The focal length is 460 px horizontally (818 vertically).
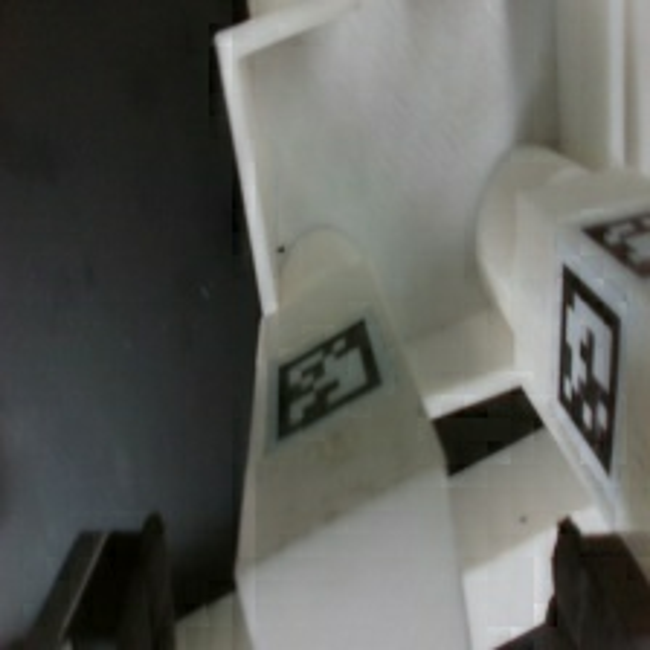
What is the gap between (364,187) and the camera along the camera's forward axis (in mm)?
150

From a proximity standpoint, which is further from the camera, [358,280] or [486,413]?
[486,413]

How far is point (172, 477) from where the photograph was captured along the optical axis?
0.541 feet

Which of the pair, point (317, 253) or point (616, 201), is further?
point (317, 253)

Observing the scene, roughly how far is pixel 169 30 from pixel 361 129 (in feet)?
0.197

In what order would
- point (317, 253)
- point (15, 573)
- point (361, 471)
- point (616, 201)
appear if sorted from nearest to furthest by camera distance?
point (361, 471)
point (616, 201)
point (317, 253)
point (15, 573)

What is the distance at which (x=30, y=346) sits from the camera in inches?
5.93

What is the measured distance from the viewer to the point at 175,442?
0.532ft

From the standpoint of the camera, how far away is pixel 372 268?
156 millimetres

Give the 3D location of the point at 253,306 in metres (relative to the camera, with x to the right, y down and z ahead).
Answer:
(-0.026, -0.003, 0.155)

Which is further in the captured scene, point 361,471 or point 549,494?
point 549,494

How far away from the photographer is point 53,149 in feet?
0.458

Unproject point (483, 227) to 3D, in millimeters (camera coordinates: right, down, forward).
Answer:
(51, -17, 153)

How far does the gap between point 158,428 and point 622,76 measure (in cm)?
15.5

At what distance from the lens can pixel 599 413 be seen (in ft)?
0.330

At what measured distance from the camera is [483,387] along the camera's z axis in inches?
5.47

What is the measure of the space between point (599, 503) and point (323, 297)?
0.071 m

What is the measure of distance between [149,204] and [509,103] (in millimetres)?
117

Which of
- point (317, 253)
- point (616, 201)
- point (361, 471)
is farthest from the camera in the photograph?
point (317, 253)

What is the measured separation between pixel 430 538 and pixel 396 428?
12 millimetres

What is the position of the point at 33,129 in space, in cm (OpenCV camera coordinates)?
(-8.9, -3.2, 13.8)

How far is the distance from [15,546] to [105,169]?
0.087 m

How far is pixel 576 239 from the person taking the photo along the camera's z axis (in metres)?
0.106
